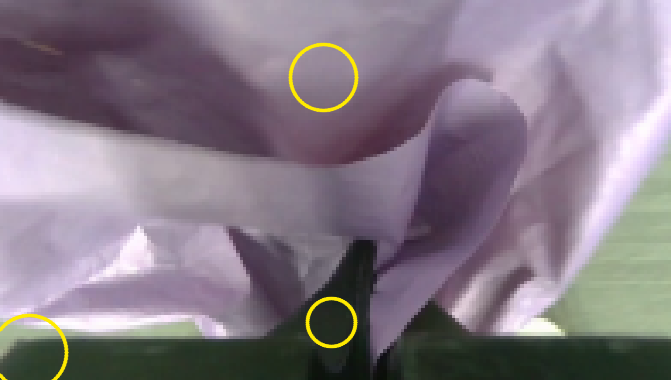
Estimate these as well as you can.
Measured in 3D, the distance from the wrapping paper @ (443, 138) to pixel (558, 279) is 6cm.
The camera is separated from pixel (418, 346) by 4cm.
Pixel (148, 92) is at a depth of 16cm.
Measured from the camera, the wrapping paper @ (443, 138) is 14cm away.
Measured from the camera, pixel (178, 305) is 16cm away.
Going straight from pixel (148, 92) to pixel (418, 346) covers 15cm.
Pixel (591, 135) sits 14cm from the camera.
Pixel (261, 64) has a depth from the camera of 15cm.
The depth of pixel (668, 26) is 12cm.
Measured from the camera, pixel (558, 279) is 16cm away.
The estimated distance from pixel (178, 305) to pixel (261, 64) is 8cm.
